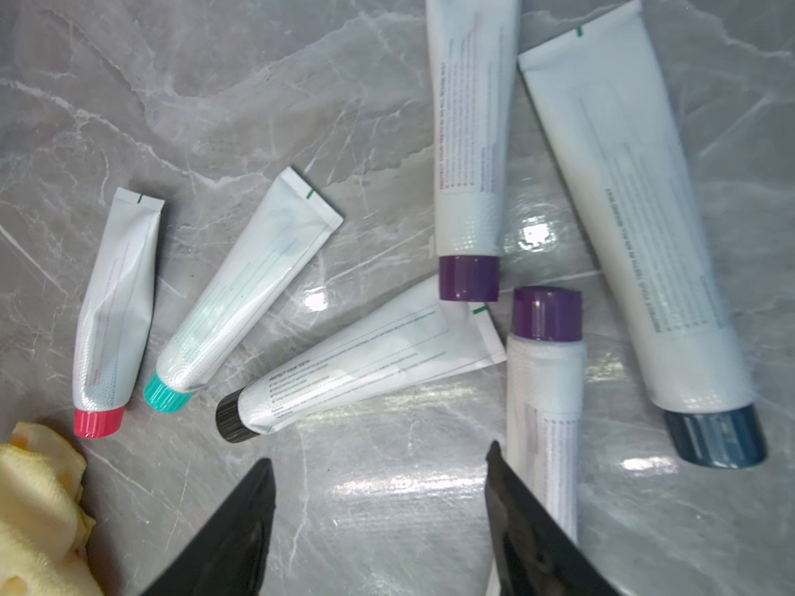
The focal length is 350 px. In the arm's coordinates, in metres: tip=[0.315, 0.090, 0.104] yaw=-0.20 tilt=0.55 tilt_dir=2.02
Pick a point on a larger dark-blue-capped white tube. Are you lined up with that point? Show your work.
Larger dark-blue-capped white tube: pixel (648, 218)
Where the gripper would land: (446, 378)
Offset right in the picture: about 0.079 m
Offset up in the picture: about 0.072 m
Picture right, in the arm's axes = (cos(yaw), sin(yaw)) = (cos(-0.20), sin(-0.20)) = (0.980, -0.199)
Picture up, in the arm's axes = (-sin(yaw), cos(yaw)) = (0.199, 0.980)
Move = offset right * picture right + offset up * picture up = 0.079 * (0.980, -0.199) + 0.072 * (0.199, 0.980) = (0.092, 0.055) m
Target = tip + move = (0.315, 0.090) + (0.092, 0.055) = (0.407, 0.145) m
Distance to move = sqrt(0.092^2 + 0.055^2) = 0.107 m
Lined up (within 0.02 m)? 0.107 >= 0.02, so no
